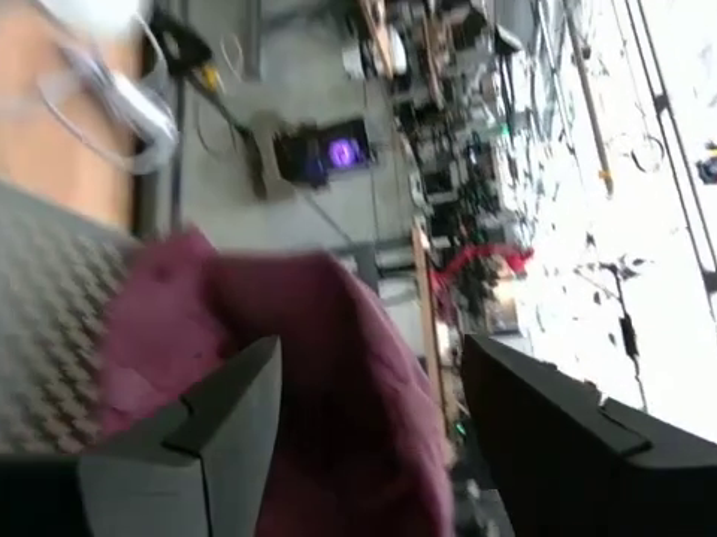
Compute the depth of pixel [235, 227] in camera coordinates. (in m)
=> 2.418 meters
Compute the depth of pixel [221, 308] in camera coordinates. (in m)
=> 0.223 meters
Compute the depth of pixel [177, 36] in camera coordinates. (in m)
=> 0.537 meters
